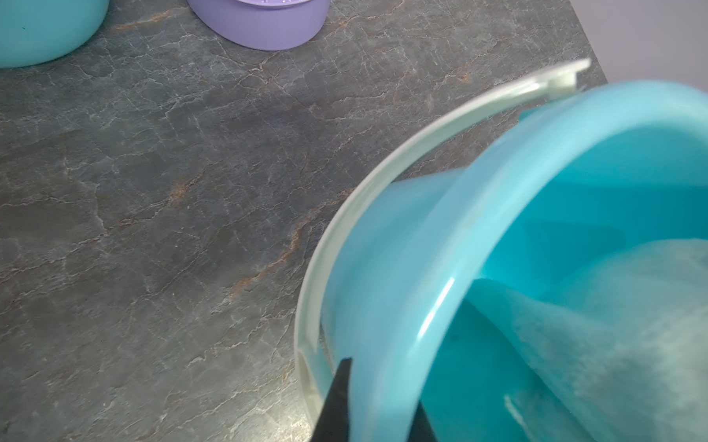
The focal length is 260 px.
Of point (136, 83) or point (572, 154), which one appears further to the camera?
point (136, 83)

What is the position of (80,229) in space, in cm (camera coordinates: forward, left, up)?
(23.2, 23.1, -0.7)

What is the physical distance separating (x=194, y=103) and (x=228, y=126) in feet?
0.12

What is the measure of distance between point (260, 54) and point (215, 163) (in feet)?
0.43

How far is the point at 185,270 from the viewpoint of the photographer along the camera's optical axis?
0.24m

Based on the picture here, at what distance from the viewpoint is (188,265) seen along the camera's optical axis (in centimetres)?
24.6

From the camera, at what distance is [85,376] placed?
8.45 inches

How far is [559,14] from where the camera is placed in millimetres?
463

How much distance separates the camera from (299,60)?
31.3cm

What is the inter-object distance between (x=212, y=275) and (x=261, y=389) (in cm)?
10.6

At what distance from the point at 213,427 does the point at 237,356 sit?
0.175 feet

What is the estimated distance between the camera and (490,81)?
0.38m

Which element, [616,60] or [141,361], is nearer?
[141,361]

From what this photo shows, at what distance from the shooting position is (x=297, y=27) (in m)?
0.28

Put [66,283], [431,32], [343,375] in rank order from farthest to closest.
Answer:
[431,32], [66,283], [343,375]

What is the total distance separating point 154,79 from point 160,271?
17.8 cm

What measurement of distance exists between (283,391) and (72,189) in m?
0.25

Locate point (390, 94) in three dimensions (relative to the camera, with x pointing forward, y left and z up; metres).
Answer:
(0.336, -0.047, 0.151)

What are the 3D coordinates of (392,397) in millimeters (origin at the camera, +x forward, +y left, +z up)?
(56, -8, -36)

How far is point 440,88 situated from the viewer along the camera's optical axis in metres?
0.36

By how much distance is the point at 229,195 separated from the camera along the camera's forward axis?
0.871 feet

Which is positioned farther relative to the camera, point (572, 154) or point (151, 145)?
point (151, 145)

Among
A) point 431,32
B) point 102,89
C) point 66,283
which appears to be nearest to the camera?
point 66,283
